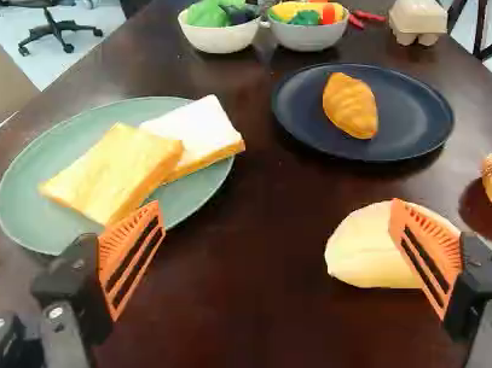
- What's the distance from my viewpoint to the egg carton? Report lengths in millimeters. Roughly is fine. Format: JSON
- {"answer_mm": 579}
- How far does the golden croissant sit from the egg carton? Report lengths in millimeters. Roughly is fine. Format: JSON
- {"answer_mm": 345}
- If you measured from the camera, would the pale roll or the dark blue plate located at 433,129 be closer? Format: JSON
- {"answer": "pale roll"}
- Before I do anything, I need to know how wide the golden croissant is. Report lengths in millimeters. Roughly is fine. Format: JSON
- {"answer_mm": 74}
